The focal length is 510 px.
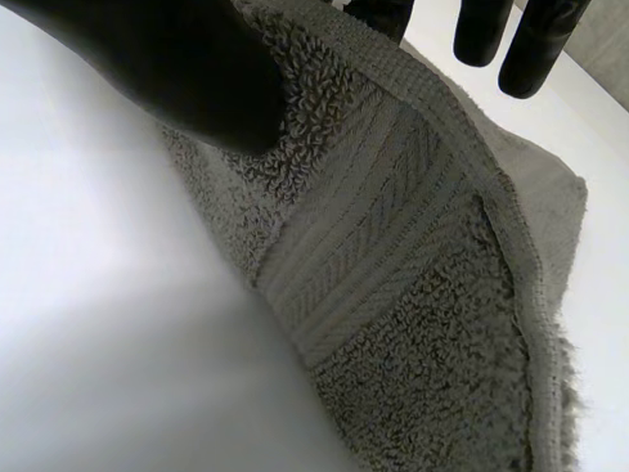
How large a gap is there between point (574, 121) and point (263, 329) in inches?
18.40

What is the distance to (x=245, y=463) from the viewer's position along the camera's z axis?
25.9 cm

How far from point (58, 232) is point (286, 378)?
6.15 inches

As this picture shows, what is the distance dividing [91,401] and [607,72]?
2.344 feet

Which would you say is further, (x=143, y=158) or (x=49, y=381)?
(x=143, y=158)

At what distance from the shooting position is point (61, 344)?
10.40 inches

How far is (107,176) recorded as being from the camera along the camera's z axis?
1.060 ft

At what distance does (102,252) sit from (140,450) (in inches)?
4.41

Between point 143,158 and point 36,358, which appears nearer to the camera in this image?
point 36,358

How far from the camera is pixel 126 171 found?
33.0 cm

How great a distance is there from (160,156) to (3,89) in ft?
0.375

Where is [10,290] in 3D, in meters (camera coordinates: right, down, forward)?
(-0.161, 0.028, 0.271)

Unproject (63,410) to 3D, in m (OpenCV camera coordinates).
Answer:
(-0.121, 0.084, 0.248)

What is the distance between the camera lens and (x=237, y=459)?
0.259m

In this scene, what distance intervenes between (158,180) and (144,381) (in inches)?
5.16

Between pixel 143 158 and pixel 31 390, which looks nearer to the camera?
pixel 31 390

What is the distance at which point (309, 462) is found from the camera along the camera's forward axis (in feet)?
0.880

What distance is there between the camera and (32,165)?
31.3 centimetres

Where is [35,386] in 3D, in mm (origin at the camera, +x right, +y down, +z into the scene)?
(-136, 73, 250)

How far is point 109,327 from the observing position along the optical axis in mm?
275

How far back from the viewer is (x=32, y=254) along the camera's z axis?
0.935 feet
